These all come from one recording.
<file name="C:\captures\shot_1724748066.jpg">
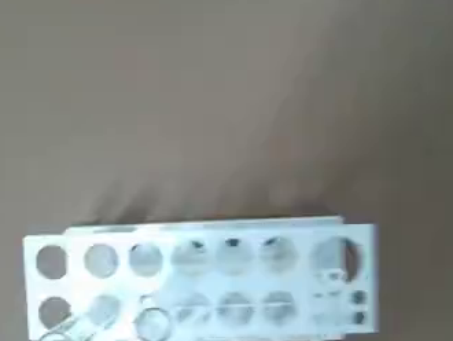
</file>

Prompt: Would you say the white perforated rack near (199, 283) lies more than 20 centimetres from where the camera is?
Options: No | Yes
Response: Yes

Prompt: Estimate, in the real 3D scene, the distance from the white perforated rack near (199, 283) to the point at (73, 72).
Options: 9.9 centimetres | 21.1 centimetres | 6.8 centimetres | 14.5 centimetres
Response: 21.1 centimetres

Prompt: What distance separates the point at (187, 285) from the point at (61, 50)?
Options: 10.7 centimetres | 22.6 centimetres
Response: 22.6 centimetres

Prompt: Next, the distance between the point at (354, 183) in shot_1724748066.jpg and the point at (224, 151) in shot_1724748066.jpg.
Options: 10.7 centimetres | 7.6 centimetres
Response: 10.7 centimetres

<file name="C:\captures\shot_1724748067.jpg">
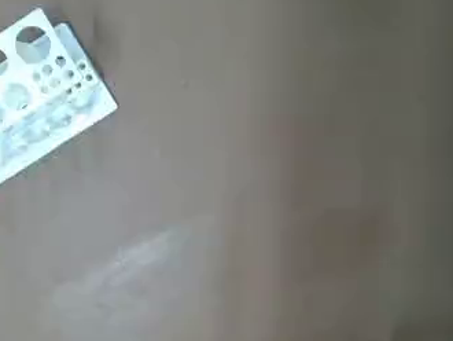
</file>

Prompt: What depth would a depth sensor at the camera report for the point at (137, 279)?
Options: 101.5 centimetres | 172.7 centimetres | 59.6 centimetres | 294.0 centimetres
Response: 59.6 centimetres

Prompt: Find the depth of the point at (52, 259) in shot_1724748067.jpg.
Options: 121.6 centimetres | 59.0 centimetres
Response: 59.0 centimetres

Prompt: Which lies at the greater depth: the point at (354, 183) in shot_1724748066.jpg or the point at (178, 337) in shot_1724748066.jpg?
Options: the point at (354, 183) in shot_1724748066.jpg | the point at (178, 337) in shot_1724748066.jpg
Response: the point at (354, 183) in shot_1724748066.jpg

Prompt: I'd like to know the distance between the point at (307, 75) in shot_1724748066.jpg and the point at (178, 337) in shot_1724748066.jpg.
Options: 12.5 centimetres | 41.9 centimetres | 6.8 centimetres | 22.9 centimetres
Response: 22.9 centimetres

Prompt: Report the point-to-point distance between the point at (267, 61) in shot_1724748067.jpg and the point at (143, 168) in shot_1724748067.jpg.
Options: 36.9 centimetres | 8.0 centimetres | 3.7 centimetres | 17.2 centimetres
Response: 17.2 centimetres

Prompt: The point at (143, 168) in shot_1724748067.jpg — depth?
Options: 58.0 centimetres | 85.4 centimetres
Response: 58.0 centimetres

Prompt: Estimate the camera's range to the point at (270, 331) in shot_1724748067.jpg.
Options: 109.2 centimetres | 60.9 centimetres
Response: 60.9 centimetres

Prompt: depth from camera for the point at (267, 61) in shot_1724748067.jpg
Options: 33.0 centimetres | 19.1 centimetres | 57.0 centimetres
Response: 57.0 centimetres

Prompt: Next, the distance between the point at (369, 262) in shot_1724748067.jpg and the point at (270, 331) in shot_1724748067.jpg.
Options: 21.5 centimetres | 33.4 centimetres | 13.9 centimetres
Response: 13.9 centimetres

